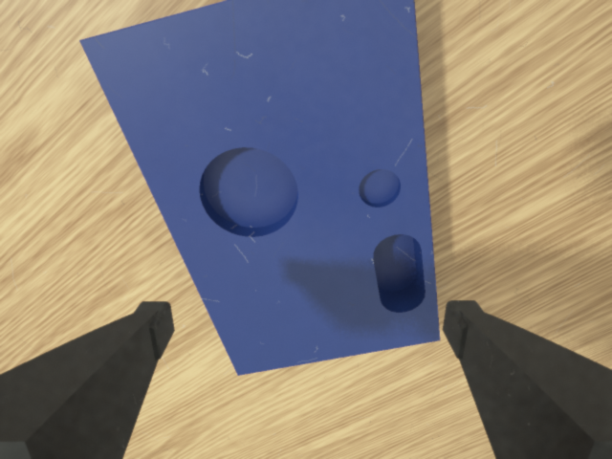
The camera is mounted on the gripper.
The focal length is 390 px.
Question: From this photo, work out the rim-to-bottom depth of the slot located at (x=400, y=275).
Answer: 0.018 m

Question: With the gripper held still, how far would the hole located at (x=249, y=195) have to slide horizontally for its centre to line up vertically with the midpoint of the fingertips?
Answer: 0.031 m

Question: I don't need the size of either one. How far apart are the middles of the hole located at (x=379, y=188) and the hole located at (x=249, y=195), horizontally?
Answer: 0.060 m

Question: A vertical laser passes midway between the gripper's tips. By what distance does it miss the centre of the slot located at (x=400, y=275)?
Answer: 0.057 m

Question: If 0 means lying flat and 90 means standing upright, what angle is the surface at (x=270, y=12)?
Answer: 0 deg

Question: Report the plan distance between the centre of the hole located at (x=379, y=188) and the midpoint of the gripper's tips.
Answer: 0.039 m

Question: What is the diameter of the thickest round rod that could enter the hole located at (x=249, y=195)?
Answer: 0.045 m

